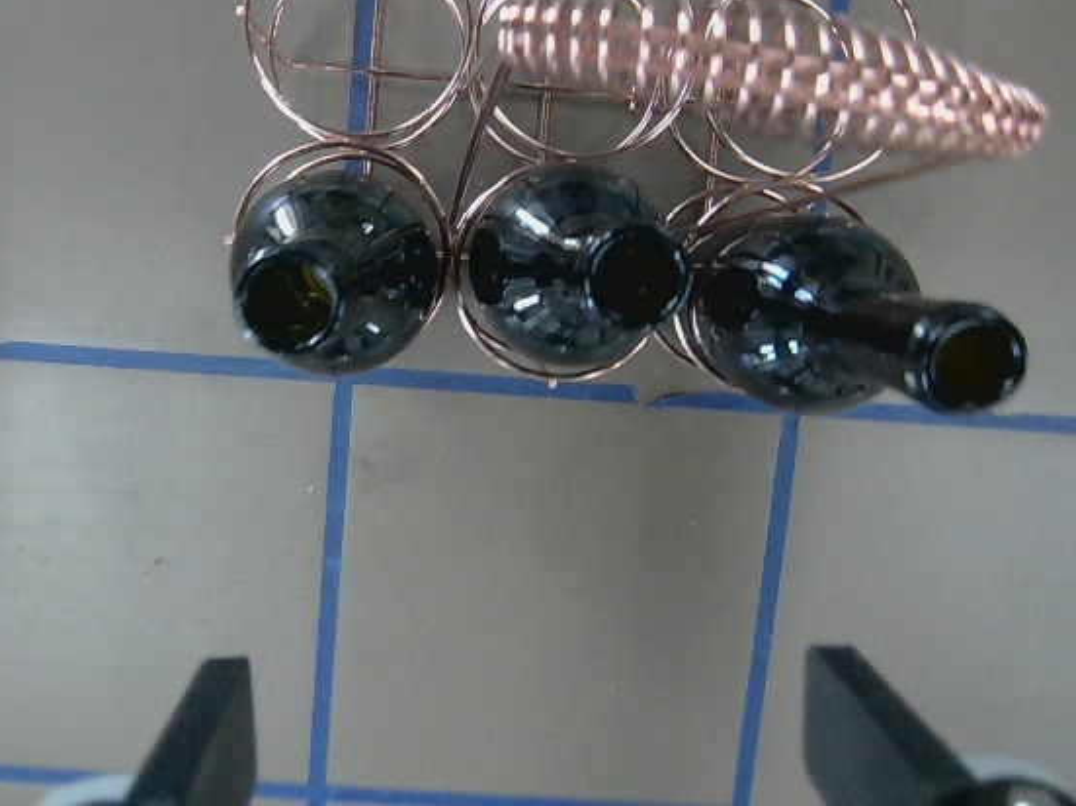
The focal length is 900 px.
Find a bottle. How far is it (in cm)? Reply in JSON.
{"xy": [809, 317], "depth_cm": 29.1}
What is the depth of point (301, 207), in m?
0.292
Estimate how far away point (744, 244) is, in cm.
32.7
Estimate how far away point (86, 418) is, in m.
0.473
